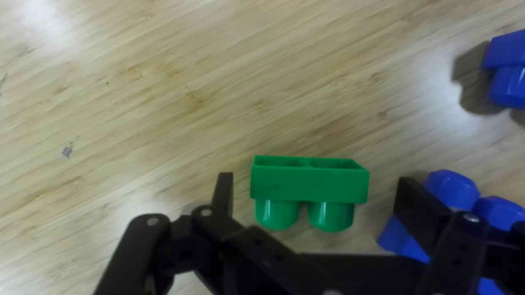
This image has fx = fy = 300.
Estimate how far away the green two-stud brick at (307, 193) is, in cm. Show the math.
Real size ≈ 5.8 cm
Opposite edges: (250, 192), (367, 196)
Size in the image = √((367 − 250)² + (196 − 192)²) = 117 px
Depth = focal length × real size ÷ size in the image = 300 × 5.8 ÷ 117 = 14.9 cm
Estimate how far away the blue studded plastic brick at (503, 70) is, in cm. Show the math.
Real size ≈ 4.0 cm
Opposite edges: (503, 35), (503, 105)
Size in the image = 105 − 35 = 70 px
Depth = focal length × real size ÷ size in the image = 300 × 4.0 ÷ 70 = 17.1 cm
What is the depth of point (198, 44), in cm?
18.3
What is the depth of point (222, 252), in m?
0.097
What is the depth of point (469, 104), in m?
0.184
